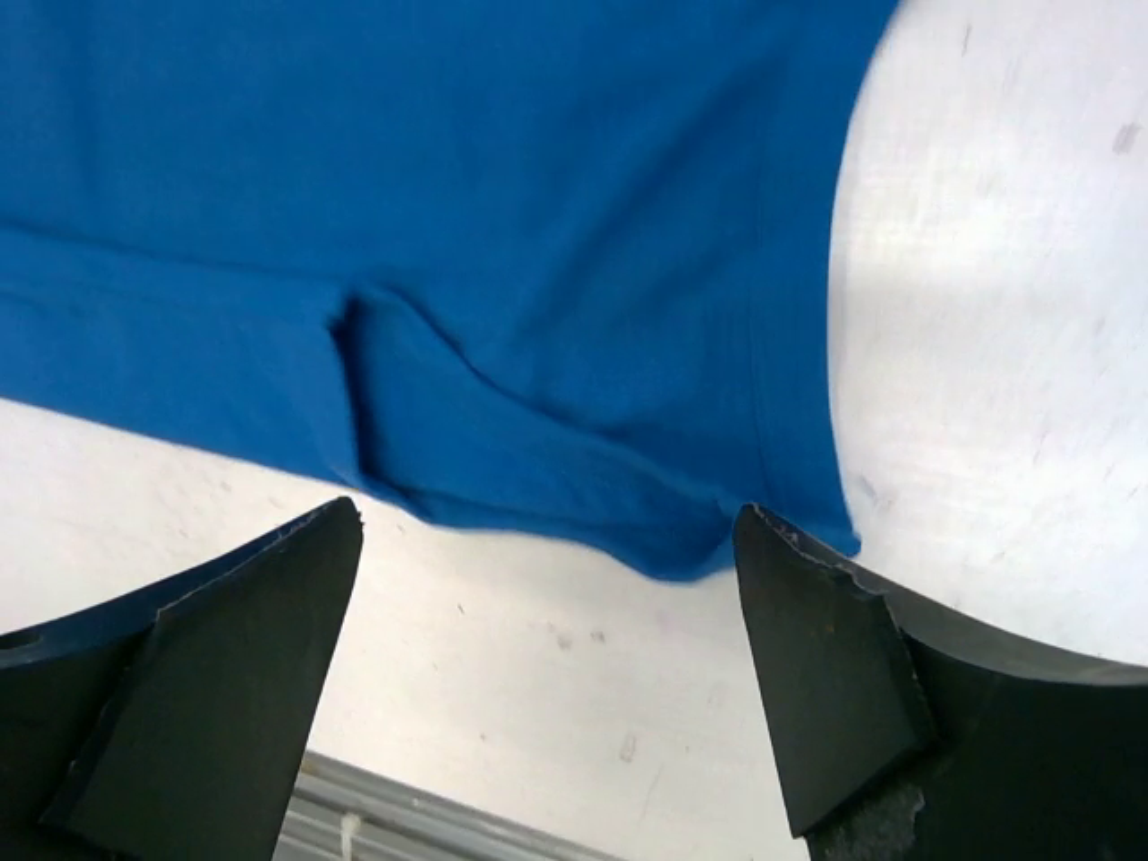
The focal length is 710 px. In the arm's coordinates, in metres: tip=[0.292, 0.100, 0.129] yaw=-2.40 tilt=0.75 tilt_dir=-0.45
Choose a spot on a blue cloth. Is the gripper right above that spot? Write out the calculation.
Blue cloth: at (472, 260)
Going straight down, the gripper lands at: (660, 430)
Offset right in the picture ≈ -0.071 m
Offset up in the picture ≈ 0.059 m
Picture right, in the arm's axes = (cos(yaw), sin(yaw)) = (cos(-2.40), sin(-2.40)) = (-0.737, -0.675)
Picture up, in the arm's axes = (-sin(yaw), cos(yaw)) = (0.675, -0.737)
Move = offset right × picture right + offset up × picture up = -0.071 × (-0.737, -0.675) + 0.059 × (0.675, -0.737) = (0.092, 0.004) m
Target = tip + move = (0.292, 0.100) + (0.092, 0.004) = (0.384, 0.104) m
Distance to move = √(0.092² + 0.004²) = 0.092 m
Lined up (within 0.02 m)? 0.092 ≥ 0.02, so no
